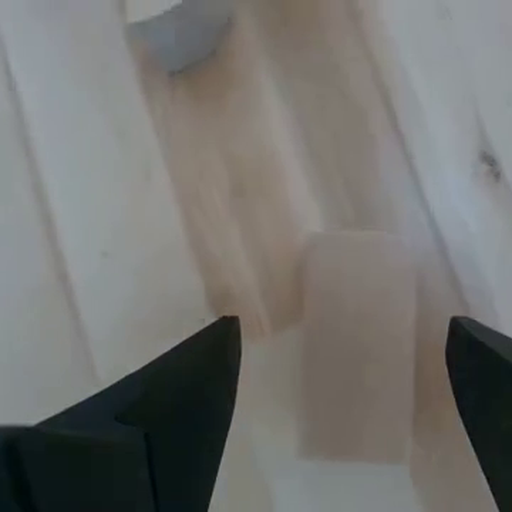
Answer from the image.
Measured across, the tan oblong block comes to 0.035 m.
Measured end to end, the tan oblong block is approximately 0.070 m.
